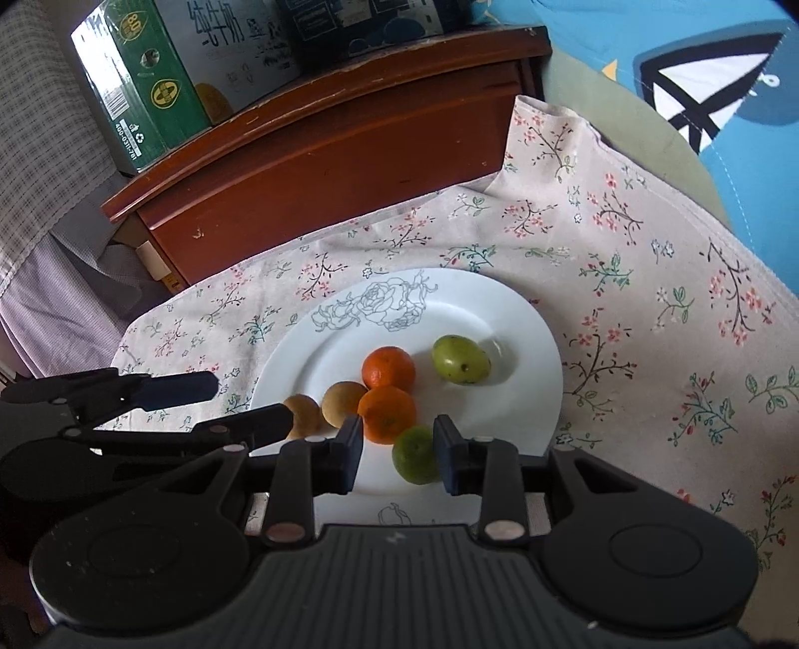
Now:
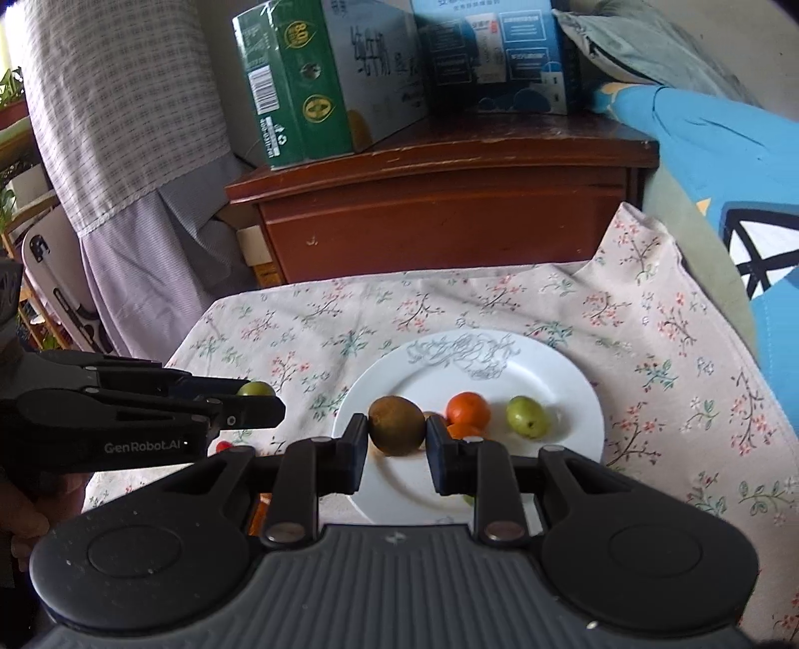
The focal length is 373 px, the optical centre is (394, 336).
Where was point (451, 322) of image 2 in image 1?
[357, 275]
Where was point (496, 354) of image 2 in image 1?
[411, 296]
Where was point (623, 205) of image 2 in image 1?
[519, 98]
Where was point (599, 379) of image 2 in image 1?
[538, 295]
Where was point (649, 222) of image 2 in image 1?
[554, 110]
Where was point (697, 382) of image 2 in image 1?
[658, 270]
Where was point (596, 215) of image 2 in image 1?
[495, 121]
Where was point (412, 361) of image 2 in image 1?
[320, 329]
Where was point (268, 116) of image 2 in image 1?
[122, 119]
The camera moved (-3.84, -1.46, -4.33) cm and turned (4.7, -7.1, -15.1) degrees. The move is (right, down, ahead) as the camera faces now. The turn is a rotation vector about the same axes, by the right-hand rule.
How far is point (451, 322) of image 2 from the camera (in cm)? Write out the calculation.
Match in image 1: (357, 275)
Lens distortion: small
Corrected for the turn = (357, 275) rotated by (-4.7, 7.1, 15.1) degrees = (416, 304)
Parallax in x = 416 - 451 = -35 px
Pixels from centre = 416 - 394 = 22 px
Depth = (focal length * move right - pixels from centre * move ahead) / parallax = (373 * (-3.84) - 22 * (-4.33)) / (-35) = (-1432.32 - (-95.26)) / (-35) = -1337.06 / (-35) = 38.2 cm
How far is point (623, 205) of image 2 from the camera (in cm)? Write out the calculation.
Match in image 1: (519, 98)
Lens distortion: too large to triangulate
Depth ~ 28.6 cm
